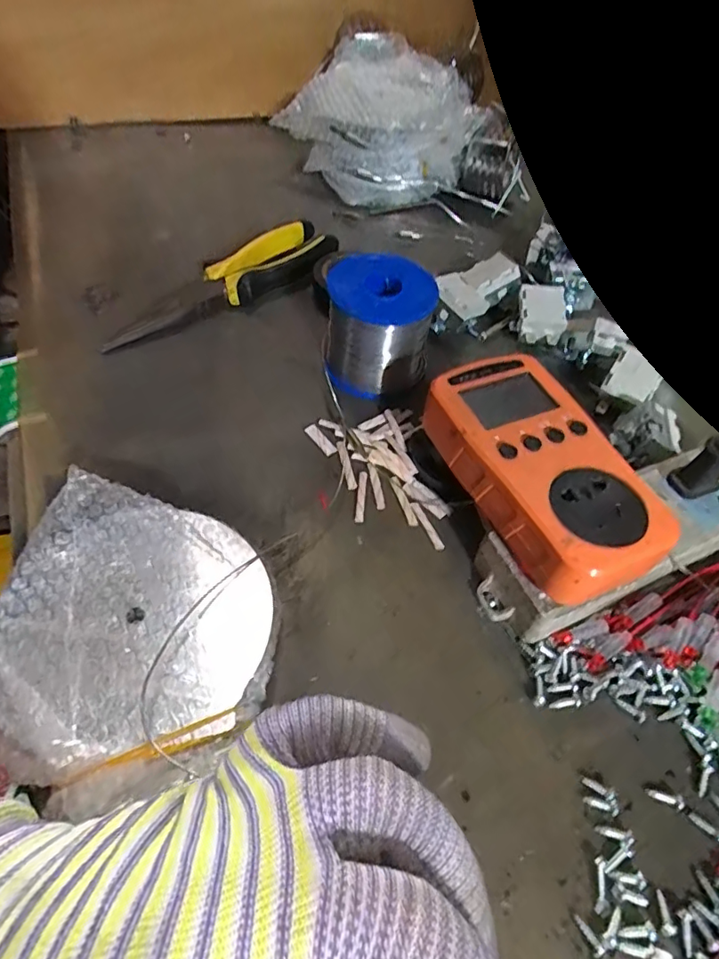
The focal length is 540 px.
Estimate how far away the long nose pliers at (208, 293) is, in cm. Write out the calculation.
Opposite edges: (103, 346), (339, 244)
True size parallel to the image plane: about 18.8 cm
Apparent size = sqrt((339 - 103)^2 + (346 - 244)^2) = 257 px
Depth = focal length * true size / apparent size = 540 * 18.8 / 257 = 39.5 cm
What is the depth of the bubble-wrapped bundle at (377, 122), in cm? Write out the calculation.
Opposite edges: (320, 68), (456, 186)
True size parallel to the image plane: about 17.3 cm
Apparent size = sqrt((456 - 320)^2 + (186 - 68)^2) = 180 px
Depth = focal length * true size / apparent size = 540 * 17.3 / 180 = 51.9 cm
